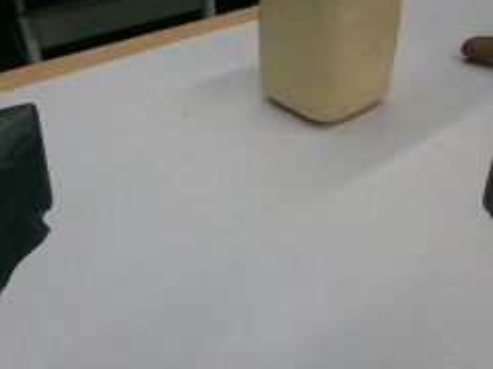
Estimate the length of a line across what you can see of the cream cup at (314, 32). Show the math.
Physical size ≈ 9.9 cm
Edges: (258, 32), (399, 32)
Apparent size = 399 - 258 = 141 px
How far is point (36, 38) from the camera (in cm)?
159.5
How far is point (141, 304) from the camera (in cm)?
20.4
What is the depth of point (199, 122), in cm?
34.3
